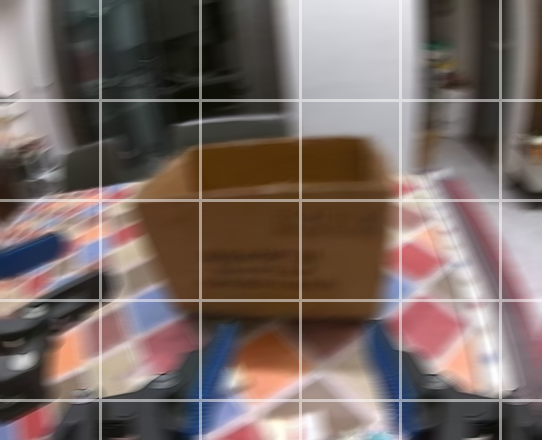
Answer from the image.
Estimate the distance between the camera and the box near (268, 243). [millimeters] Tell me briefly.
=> 235 mm.
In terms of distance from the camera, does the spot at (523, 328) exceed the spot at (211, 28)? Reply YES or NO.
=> NO.
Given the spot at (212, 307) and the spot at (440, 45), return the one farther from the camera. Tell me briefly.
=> The spot at (440, 45) is more distant.
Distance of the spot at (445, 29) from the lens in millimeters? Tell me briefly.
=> Close to 2701 mm.
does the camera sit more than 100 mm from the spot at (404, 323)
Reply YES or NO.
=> YES.
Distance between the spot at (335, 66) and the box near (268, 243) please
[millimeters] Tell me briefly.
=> About 1135 mm, straight-line.
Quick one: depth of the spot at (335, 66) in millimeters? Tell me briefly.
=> Looks like 1101 mm.
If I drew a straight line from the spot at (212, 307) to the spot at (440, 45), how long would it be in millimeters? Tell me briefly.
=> Around 4050 mm, point to point.
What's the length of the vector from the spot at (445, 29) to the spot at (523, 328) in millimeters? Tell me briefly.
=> The distance is about 4143 mm.
